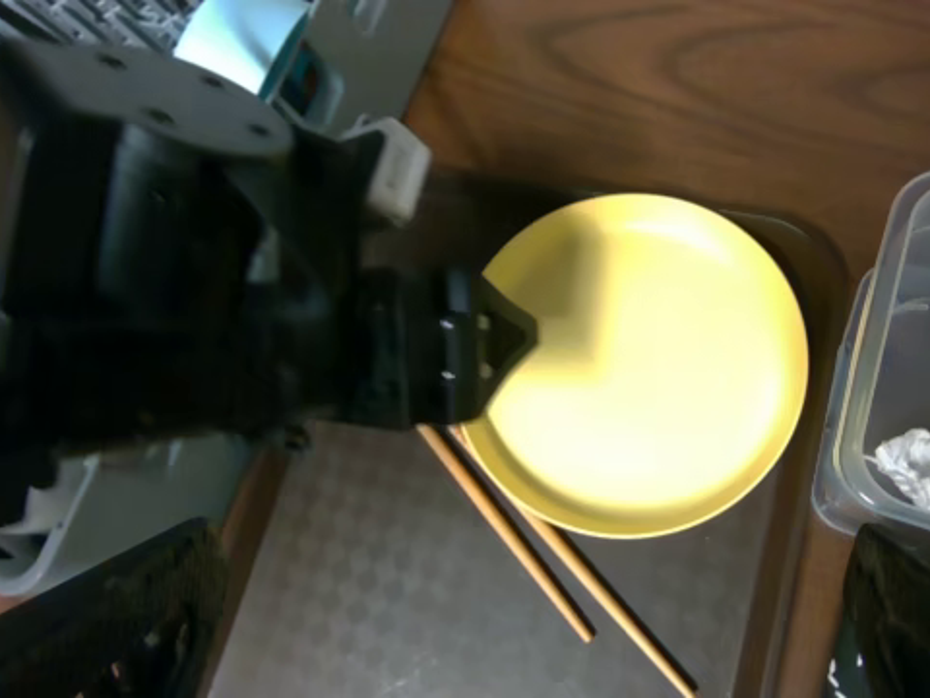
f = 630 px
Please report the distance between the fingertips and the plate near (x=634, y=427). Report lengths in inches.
9.8 in in a straight line.
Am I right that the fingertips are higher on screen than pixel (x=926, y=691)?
Yes.
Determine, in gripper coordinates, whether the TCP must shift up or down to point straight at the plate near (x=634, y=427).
Shift down.
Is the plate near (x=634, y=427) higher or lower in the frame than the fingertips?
In the frame, the plate near (x=634, y=427) appears higher than the fingertips.
